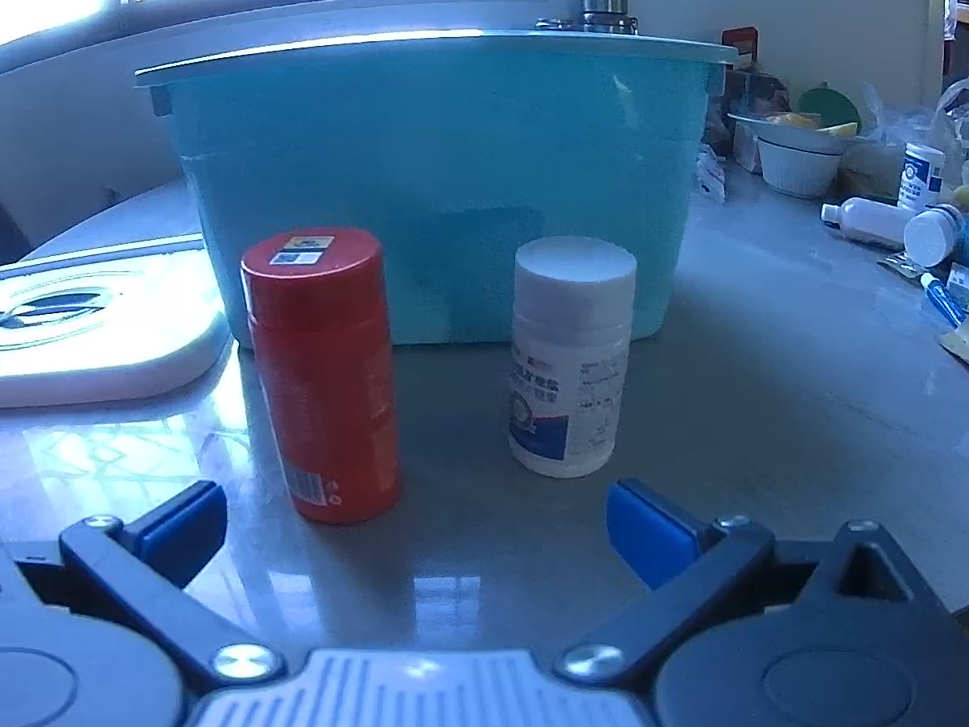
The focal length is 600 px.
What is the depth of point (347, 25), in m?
0.80
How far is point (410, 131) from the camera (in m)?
0.27
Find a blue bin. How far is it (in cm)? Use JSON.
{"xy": [435, 182], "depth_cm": 28.5}
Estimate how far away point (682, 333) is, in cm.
34.1
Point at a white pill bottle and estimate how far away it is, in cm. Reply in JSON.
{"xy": [572, 359], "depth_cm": 21.4}
